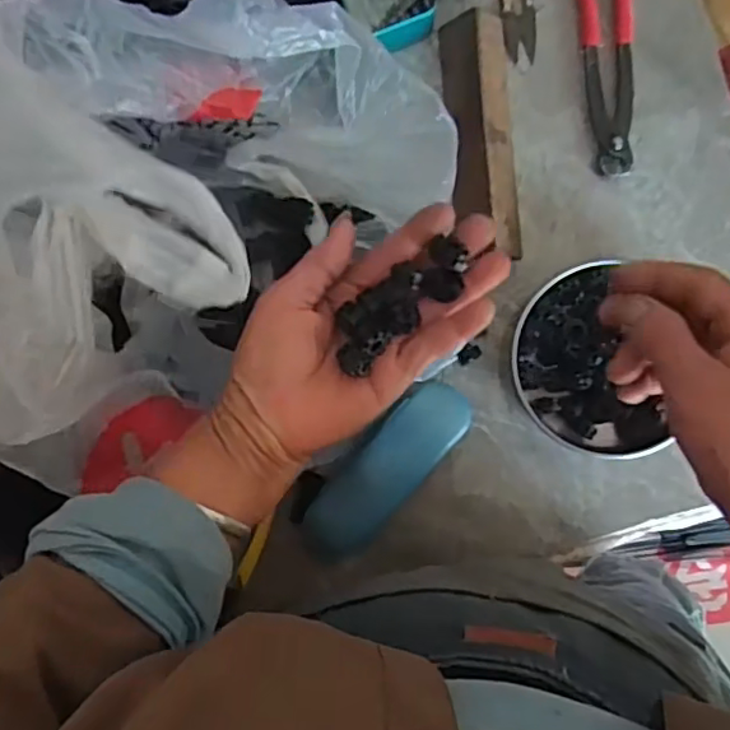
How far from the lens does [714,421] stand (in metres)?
0.317

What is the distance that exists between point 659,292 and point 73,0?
0.947ft

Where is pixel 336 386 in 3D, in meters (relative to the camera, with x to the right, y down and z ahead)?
(-0.014, 0.011, 0.363)

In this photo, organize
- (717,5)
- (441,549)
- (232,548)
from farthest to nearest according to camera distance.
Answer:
1. (717,5)
2. (441,549)
3. (232,548)

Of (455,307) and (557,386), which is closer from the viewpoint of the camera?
(455,307)

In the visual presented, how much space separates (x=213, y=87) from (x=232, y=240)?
15.6cm

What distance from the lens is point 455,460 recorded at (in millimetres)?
548

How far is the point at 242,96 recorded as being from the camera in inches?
14.87

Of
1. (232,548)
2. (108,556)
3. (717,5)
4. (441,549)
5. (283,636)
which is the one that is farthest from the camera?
(717,5)

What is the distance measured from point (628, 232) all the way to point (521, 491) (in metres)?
0.217

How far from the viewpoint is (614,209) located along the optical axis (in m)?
0.559

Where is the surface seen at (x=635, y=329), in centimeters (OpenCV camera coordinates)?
(13.5, -1.7, 35.9)

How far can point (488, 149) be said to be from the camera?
0.541 m

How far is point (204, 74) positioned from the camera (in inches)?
14.07

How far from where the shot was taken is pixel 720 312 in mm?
341

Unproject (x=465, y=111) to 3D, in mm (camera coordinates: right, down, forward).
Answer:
(76, -192, 551)

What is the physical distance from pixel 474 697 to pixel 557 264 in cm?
38.2

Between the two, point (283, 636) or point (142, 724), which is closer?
point (142, 724)

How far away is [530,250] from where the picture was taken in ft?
1.835

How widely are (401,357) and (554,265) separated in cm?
23.1

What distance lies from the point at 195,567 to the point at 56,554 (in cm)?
6.0

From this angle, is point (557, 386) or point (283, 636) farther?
point (557, 386)

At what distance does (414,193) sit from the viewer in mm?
424
